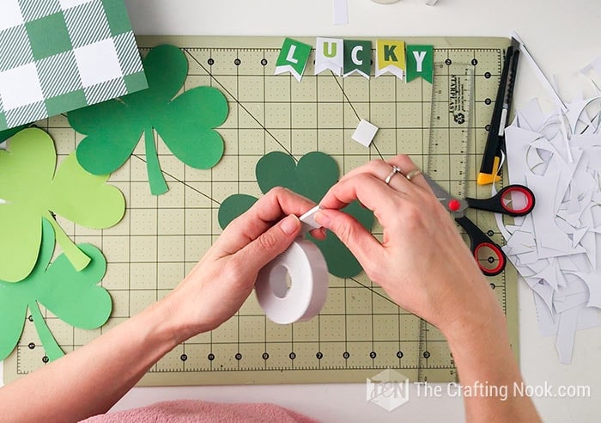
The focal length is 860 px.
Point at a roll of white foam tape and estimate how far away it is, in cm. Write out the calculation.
Pixel: (300, 286)
Opposite edges: (274, 321), (314, 244)
Size in the image = √((314 − 274)² + (321 − 244)²) = 87 px
Actual size ≈ 6.9 cm
Depth = focal length × actual size ÷ size in the image = 860 × 6.9 ÷ 87 = 68.2 cm
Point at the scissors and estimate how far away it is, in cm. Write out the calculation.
Pixel: (474, 230)
Opposite edges: (427, 174), (506, 263)
Size in the image = √((506 − 427)² + (263 − 174)²) = 119 px
Actual size ≈ 11.0 cm
Depth = focal length × actual size ÷ size in the image = 860 × 11.0 ÷ 119 = 79.5 cm
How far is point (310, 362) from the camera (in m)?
0.797
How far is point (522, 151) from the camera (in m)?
0.808
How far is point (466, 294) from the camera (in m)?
0.613
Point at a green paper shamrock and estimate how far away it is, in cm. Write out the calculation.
Pixel: (149, 115)
Opposite edges: (77, 146), (225, 98)
Size in the image = √((225 − 77)² + (146 − 98)²) = 156 px
Actual size ≈ 14.5 cm
Depth = focal length × actual size ÷ size in the image = 860 × 14.5 ÷ 156 = 79.9 cm
